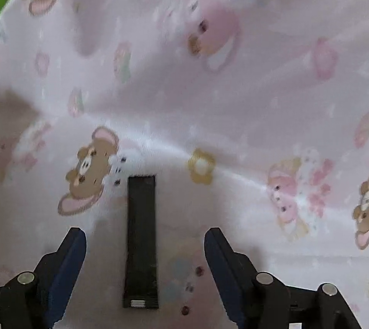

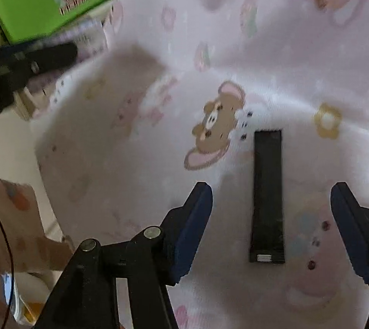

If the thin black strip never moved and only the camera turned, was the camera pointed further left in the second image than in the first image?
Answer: yes
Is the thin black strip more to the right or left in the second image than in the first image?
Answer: right
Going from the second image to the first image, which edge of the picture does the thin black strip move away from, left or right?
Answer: right
